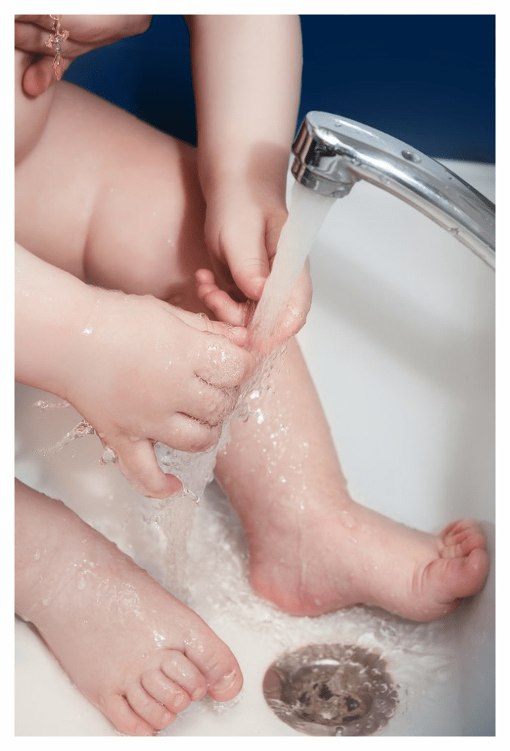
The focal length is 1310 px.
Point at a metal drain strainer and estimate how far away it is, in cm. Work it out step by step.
Position in the image: (331, 691)
Edge pixels: (264, 683), (397, 697)
Size in the image = √((397 − 264)² + (697 − 683)²) = 134 px
True size ≈ 7.0 cm
Depth = focal length × true size ÷ size in the image = 1310 × 7.0 ÷ 134 = 68.4 cm
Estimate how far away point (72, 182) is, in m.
0.75
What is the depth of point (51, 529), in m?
0.68
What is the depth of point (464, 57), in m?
0.81
